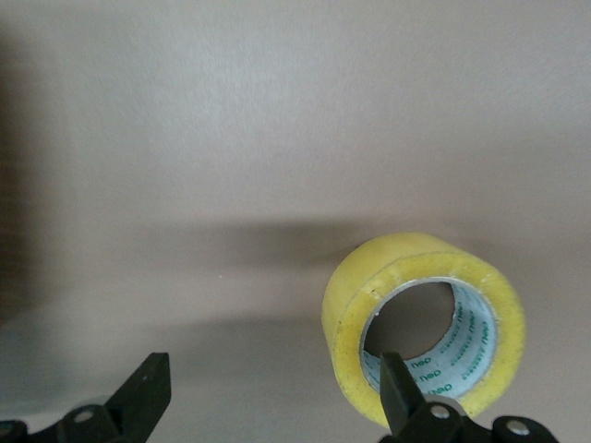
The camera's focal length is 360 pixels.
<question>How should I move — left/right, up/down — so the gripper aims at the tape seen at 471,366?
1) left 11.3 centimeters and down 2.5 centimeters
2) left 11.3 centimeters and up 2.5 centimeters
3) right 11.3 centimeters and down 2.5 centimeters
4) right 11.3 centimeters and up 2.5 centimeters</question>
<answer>3</answer>
